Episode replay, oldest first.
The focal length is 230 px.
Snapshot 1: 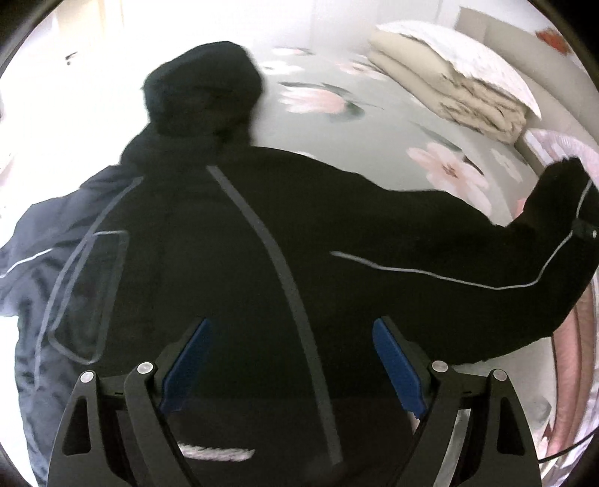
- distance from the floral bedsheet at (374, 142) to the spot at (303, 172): 0.20 m
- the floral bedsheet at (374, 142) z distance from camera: 0.37 m
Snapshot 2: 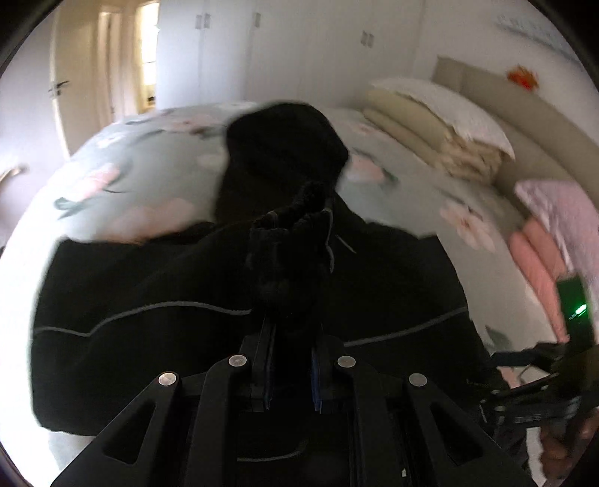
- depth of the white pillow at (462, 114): 0.55 m
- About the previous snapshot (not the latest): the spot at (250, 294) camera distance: 0.21 m
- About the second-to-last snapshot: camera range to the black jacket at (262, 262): 0.22 m
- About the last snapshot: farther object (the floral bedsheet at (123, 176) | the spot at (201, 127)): The spot at (201, 127)
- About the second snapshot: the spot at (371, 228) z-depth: 0.35 m
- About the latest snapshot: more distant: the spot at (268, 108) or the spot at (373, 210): The spot at (373, 210)
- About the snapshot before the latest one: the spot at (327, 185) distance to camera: 0.27 m
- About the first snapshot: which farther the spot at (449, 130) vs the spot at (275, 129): The spot at (449, 130)
